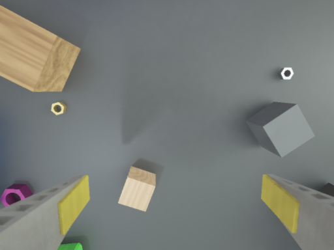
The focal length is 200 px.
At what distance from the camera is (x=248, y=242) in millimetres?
206

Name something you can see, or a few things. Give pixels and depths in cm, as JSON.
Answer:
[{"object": "block", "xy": [137, 188], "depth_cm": 16.4}, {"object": "nut", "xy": [56, 110], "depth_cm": 17.1}]

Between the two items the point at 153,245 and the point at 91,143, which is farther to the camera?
the point at 153,245

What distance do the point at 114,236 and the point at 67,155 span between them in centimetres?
9.2

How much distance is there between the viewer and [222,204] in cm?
19.7

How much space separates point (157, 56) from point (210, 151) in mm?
98

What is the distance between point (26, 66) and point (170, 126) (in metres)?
0.114

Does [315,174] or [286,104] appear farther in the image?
[315,174]

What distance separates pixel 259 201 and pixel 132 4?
21.3 centimetres

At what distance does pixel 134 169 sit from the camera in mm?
181

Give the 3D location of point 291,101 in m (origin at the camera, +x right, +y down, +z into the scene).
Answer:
(0.113, -0.022, 0.182)

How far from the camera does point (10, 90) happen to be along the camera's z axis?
16.8cm

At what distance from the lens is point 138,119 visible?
178mm

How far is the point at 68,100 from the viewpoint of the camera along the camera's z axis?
172 mm

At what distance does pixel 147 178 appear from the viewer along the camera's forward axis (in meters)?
0.173

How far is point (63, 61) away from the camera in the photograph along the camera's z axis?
0.149 m

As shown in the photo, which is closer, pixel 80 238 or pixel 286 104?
pixel 286 104

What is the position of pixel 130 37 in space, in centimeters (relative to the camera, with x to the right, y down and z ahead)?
(-3.0, -7.3, 16.6)
